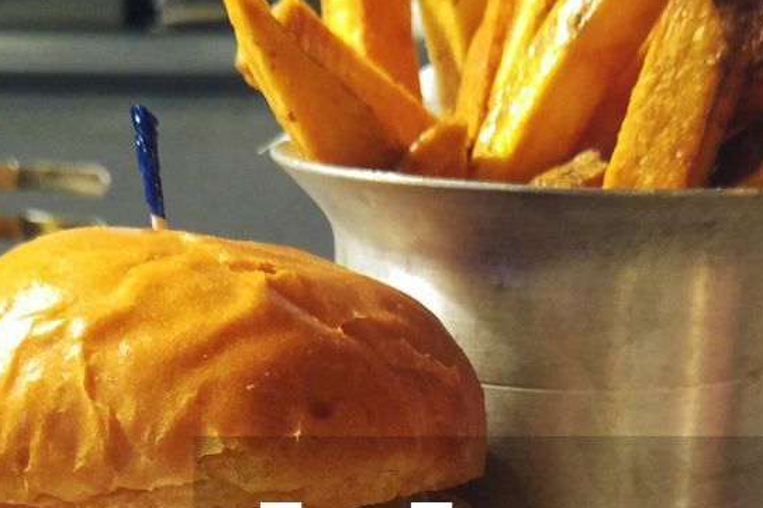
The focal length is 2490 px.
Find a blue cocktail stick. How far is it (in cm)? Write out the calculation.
Location: (149, 161)
Endpoints: (140, 103), (159, 227)
Apparent span = √((159 − 140)² + (227 − 103)²) = 125 px
Real span ≈ 2.3 cm
Distance = focal length × real span ÷ apparent span = 2490 × 2.3 ÷ 125 = 45.8 cm
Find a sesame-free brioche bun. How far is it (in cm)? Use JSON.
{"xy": [183, 386], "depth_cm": 40.2}
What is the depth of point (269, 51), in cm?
44.5
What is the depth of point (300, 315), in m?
0.413
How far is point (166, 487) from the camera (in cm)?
40.3
